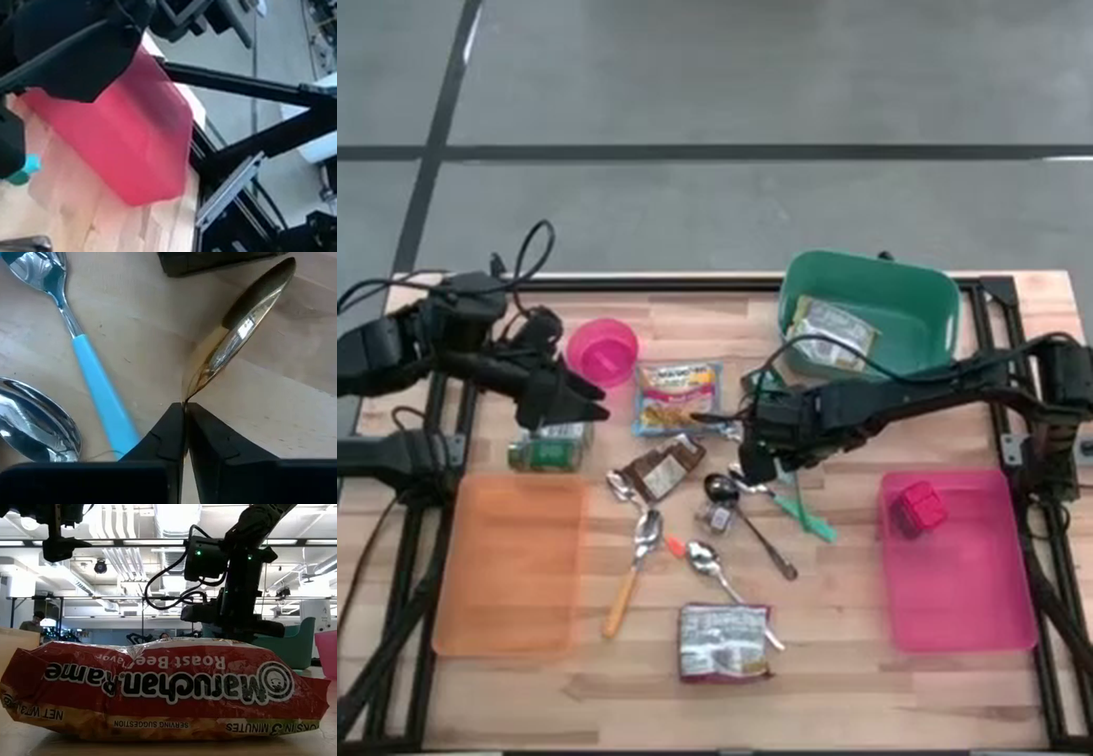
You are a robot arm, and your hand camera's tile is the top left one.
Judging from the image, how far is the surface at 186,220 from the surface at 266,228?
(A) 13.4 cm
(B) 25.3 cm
(B)

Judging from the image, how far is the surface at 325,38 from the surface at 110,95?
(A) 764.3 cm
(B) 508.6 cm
(B)

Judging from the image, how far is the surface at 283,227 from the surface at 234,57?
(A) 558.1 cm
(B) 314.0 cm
(B)

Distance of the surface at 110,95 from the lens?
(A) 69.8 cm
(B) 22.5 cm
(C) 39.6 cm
(A)

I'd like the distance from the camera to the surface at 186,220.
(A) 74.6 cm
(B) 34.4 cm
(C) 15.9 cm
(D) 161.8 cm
(A)

